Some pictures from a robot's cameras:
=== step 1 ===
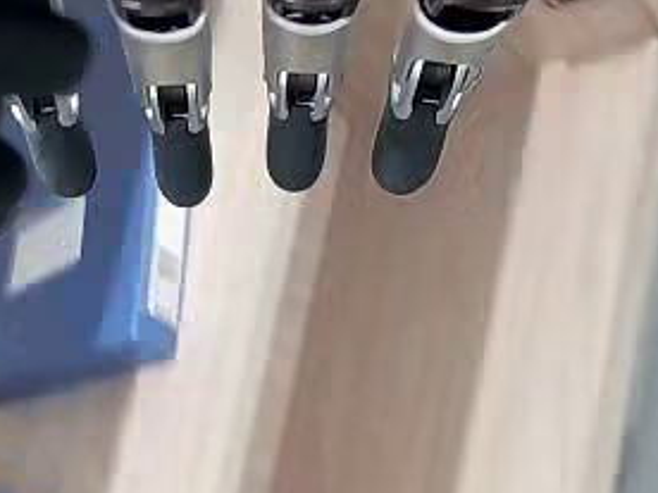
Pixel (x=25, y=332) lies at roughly 0.460m from the camera.
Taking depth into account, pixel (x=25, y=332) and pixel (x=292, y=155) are 0.334m apart.
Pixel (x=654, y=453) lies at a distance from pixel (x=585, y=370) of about 0.091m.
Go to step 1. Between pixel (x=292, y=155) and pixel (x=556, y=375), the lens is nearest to pixel (x=292, y=155).
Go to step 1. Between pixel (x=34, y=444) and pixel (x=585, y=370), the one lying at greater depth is pixel (x=585, y=370).
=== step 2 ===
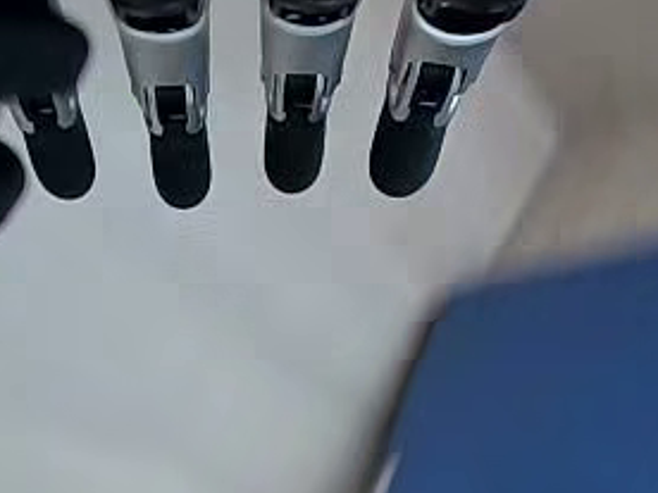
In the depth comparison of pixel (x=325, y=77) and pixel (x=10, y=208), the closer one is pixel (x=10, y=208).
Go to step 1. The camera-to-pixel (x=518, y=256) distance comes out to 0.740m.
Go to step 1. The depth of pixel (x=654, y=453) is 0.681m.
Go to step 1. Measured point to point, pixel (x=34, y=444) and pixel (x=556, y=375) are 0.436m apart.
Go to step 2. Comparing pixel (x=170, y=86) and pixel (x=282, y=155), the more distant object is pixel (x=282, y=155).
